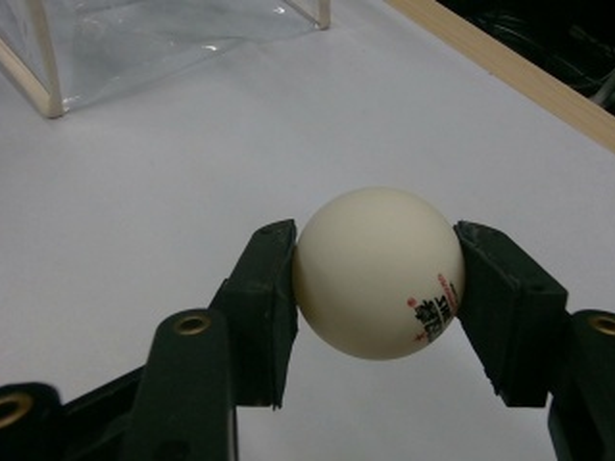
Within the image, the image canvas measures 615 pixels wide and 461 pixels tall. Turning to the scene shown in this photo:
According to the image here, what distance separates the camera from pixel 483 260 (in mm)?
79

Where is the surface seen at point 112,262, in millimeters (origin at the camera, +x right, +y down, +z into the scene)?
(-103, 17, 231)

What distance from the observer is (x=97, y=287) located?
0.223 meters

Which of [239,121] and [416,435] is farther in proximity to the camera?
[239,121]

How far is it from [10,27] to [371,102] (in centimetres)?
28.4

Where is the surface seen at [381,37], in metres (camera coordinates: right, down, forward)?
(0.070, -0.182, 0.386)

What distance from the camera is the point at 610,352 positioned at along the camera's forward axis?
57mm

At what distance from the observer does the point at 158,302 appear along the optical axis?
22.1 centimetres

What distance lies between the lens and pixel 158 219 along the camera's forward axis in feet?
0.818

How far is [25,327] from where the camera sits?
20.9 centimetres

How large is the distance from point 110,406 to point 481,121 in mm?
335

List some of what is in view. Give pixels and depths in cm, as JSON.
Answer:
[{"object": "ball", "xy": [379, 271], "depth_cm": 7.8}]

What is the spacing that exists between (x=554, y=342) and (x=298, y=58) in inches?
13.09

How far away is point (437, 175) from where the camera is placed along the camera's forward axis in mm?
290

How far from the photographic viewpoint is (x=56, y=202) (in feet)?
0.821

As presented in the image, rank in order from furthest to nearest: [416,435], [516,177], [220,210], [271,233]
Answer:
[516,177] > [220,210] > [416,435] > [271,233]

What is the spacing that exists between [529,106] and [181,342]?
0.375 metres

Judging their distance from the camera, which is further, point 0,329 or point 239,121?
point 239,121
